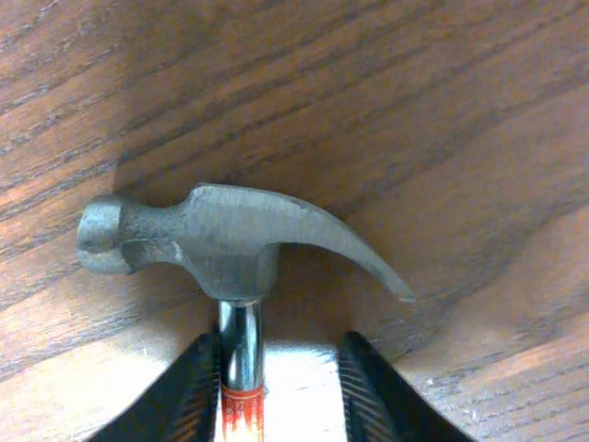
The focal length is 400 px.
**Question:** What depth does the camera see the point at (355, 215) at? Reply in plain English.
**Answer:** That's 8.8 centimeters.

**Question:** does the point at (145, 120) sit further than 5 centimeters away from the lens
**Answer:** Yep.

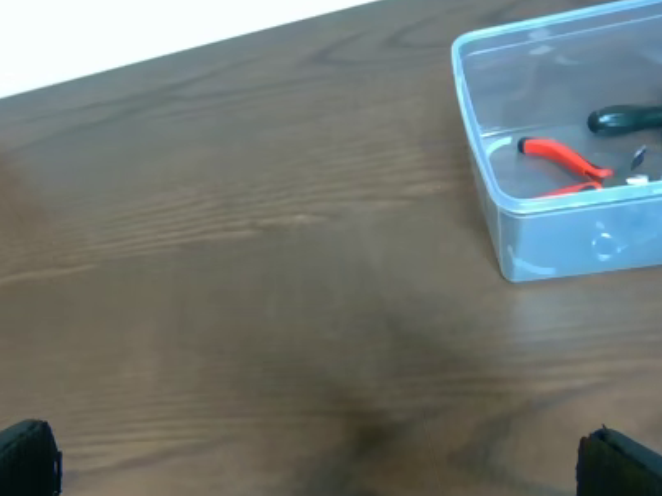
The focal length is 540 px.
**Question:** What depth does the camera see the point at (234, 467) at? Reply in plain English.
**Answer:** That's 34.7 centimeters.

**Question:** does the point at (560, 408) sit further than 50 centimeters away from the lens
**Answer:** Nope.

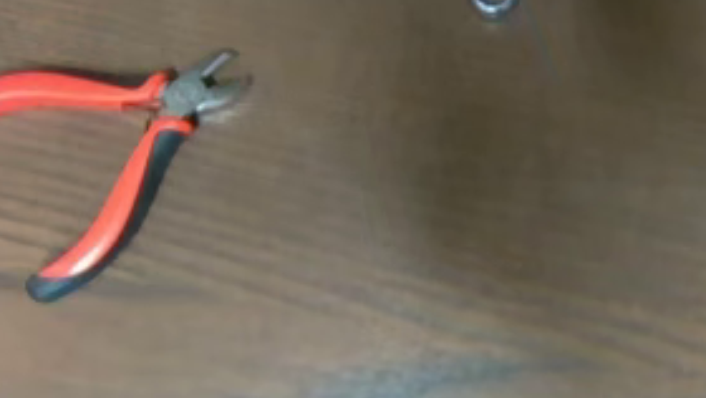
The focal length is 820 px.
**Question:** What depth does the camera see the point at (51, 222) at? Reply in plain English.
**Answer:** That's 33.1 centimeters.

**Question:** does the point at (271, 391) sit further than 20 centimeters away from the lens
**Answer:** Yep.

